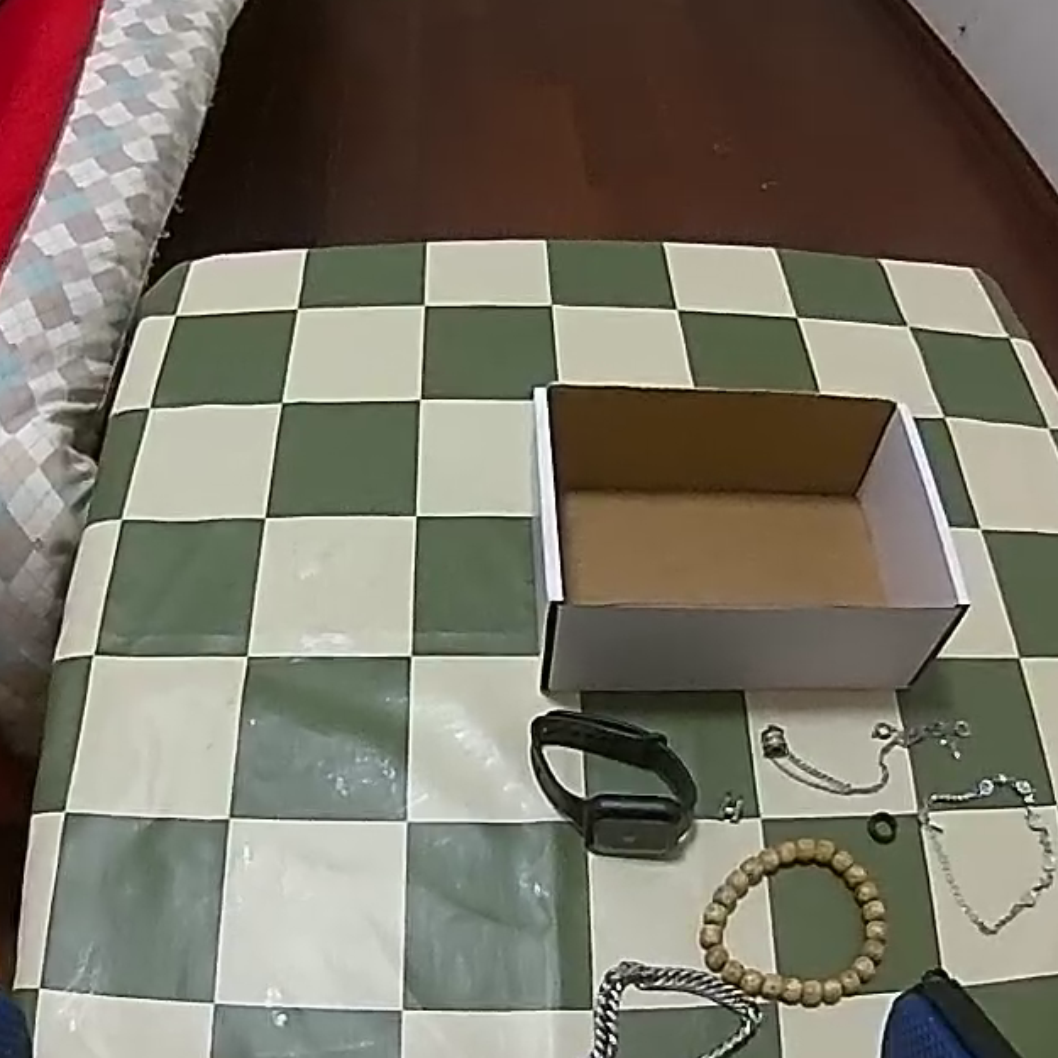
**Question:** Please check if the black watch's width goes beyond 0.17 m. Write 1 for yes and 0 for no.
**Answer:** 0

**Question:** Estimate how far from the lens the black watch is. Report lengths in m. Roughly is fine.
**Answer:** ~0.40 m

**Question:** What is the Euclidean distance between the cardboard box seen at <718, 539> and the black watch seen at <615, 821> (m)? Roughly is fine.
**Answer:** ~0.17 m

